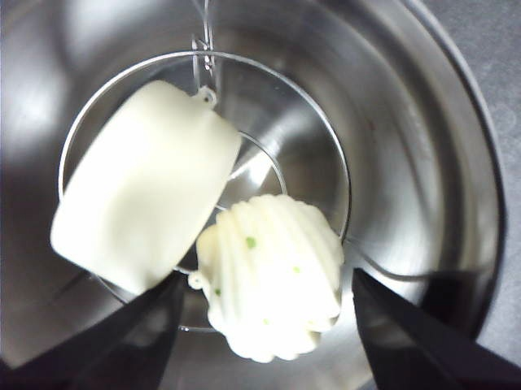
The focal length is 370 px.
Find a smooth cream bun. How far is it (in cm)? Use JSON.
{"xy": [142, 207], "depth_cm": 10.0}
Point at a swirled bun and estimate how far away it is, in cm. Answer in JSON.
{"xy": [273, 276], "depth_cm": 11.4}
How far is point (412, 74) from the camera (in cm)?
16.9
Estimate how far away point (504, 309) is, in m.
0.25
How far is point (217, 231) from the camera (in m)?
0.12
